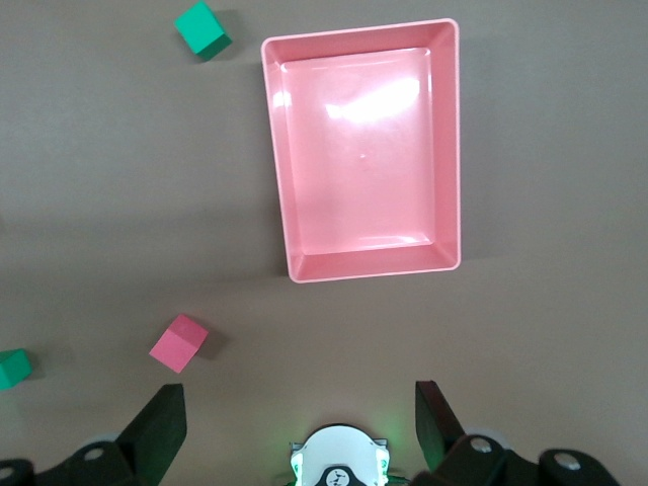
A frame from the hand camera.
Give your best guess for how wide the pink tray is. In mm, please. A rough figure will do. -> 245 mm
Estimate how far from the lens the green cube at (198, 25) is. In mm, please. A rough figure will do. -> 516 mm
